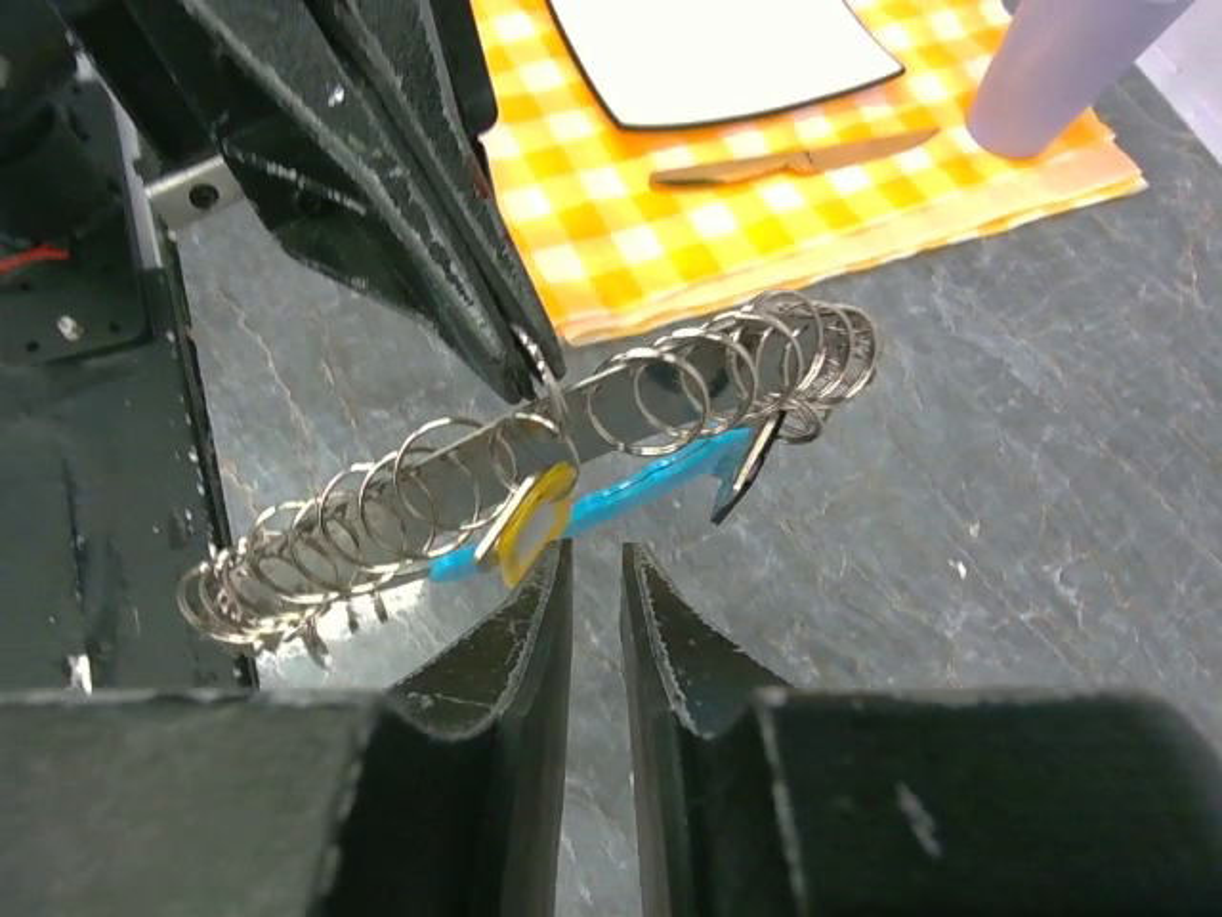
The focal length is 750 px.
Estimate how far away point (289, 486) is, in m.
0.380
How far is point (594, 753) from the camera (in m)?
0.343
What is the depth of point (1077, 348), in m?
0.460
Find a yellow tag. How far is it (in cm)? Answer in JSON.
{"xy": [537, 524], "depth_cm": 13.9}
